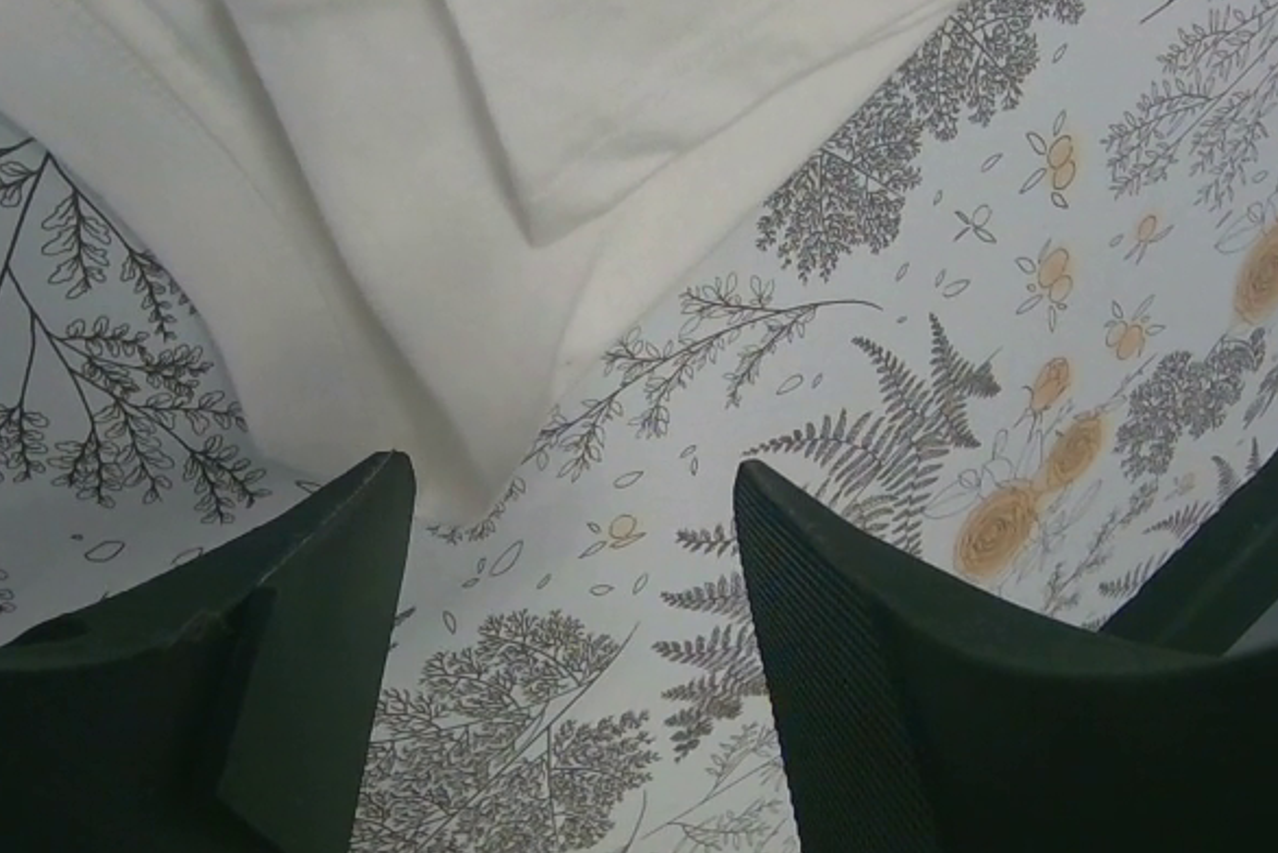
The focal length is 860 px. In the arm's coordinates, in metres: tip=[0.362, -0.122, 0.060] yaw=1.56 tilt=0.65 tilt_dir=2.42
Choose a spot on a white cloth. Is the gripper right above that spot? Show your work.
White cloth: pixel (539, 57)
Where the gripper would land: (485, 391)
Gap right in the picture ~ 0.007 m
Gap up in the picture ~ 0.067 m
Picture right, in the arm's axes = (cos(yaw), sin(yaw)) = (cos(1.56), sin(1.56)) = (0.011, 1.000)
Picture up, in the arm's axes = (-sin(yaw), cos(yaw)) = (-1.000, 0.011)
Move = gap right * picture right + gap up * picture up = 0.007 * (0.011, 1.000) + 0.067 * (-1.000, 0.011) = (-0.067, 0.008) m
Target = tip + move = (0.362, -0.122) + (-0.067, 0.008) = (0.295, -0.114) m
Distance to move = sqrt((-0.067)**2 + 0.008**2) = 0.067 m
Lined up (within 0.02 m)? 0.067 >= 0.02, so no
